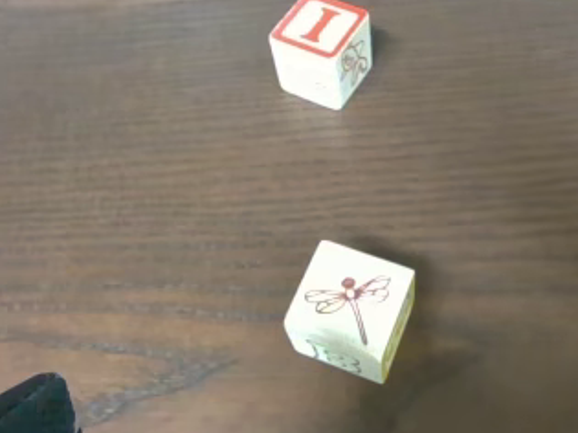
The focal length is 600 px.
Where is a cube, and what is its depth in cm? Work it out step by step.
Pixel: (349, 310)
Edge pixels: (298, 291), (402, 329)
Apparent size = sqrt((402 - 298)**2 + (329 - 291)**2) = 111 px
True size ~ 3.2 cm
Distance = focal length * true size / apparent size = 600 * 3.2 / 111 = 17.3 cm
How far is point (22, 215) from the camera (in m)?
0.230
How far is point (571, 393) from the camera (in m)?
0.184
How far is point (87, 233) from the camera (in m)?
0.224
